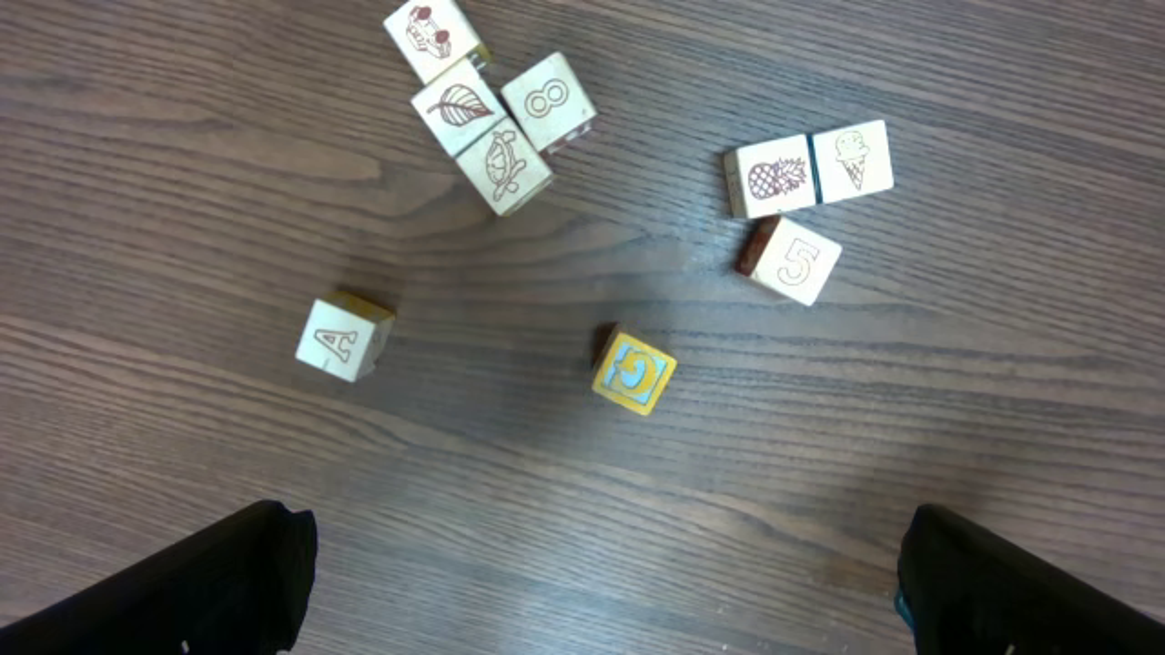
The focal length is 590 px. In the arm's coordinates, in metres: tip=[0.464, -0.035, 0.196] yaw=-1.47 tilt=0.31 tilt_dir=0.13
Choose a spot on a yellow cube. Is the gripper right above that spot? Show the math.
Yellow cube: pixel (638, 366)
Spot straight below the gripper: (586, 337)
Gap right in the image ≈ 0.023 m
Gap up in the image ≈ -0.008 m
Image right, in the arm's axes = (cos(yaw), sin(yaw)) = (cos(-1.47), sin(-1.47)) = (0.101, -0.995)
Image up, in the arm's axes = (-sin(yaw), cos(yaw)) = (0.995, 0.101)
Move = gap right * image right + gap up * image up = 0.023 * (0.101, -0.995) + (-0.008) * (0.995, 0.101) = (-0.006, -0.024) m
Target = tip + move = (0.464, -0.035) + (-0.006, -0.024) = (0.458, -0.059) m
Length of the move = sqrt((-0.006)^2 + (-0.024)^2) = 0.025 m
Lined up (within 0.02 m)? 0.025 >= 0.02, so no
